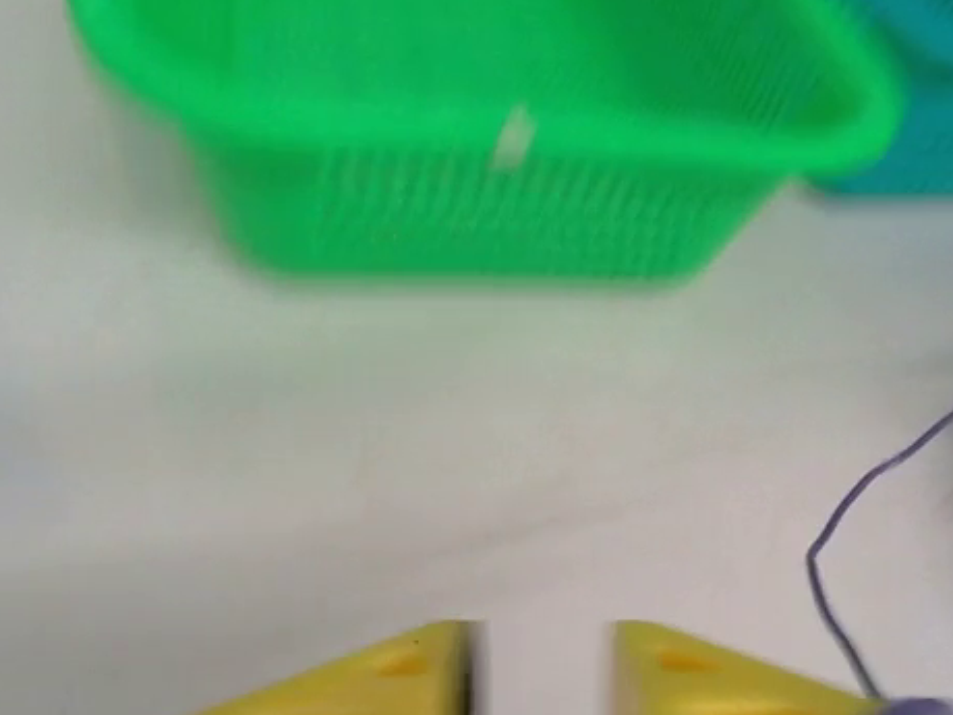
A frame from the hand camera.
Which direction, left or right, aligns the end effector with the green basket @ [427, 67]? My answer: left.
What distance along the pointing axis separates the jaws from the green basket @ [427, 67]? Roughly 34.5 centimetres ahead of the tips.
